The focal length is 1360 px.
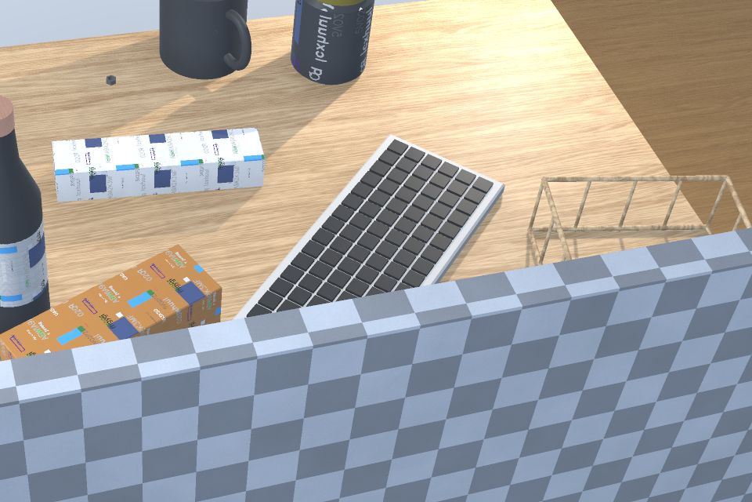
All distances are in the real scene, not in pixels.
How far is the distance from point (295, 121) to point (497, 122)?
213 mm

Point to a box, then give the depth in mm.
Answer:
(157, 164), 1277 mm

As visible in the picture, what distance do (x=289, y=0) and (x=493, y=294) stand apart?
131.5 cm

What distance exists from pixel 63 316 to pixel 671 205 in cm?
59.8

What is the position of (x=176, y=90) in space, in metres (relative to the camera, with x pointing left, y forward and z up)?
(0.206, 1.411, 0.166)

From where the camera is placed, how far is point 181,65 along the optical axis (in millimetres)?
1419

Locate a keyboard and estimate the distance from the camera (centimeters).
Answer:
(382,231), 127.9 centimeters

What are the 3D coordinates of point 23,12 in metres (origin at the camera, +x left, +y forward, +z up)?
(0.439, 1.699, 0.298)

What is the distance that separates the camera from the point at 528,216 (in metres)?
1.34

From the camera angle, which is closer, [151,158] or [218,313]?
[218,313]

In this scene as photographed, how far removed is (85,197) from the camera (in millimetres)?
1282

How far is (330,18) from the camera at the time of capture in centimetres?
137.7

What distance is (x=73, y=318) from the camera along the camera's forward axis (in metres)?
1.07

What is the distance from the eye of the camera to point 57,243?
4.079 feet

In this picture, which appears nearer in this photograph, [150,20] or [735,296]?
[735,296]

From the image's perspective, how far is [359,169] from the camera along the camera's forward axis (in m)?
1.34

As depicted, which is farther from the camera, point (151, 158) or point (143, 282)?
point (151, 158)

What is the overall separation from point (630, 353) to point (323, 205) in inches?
28.55

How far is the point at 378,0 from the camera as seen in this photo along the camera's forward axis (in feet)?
6.15
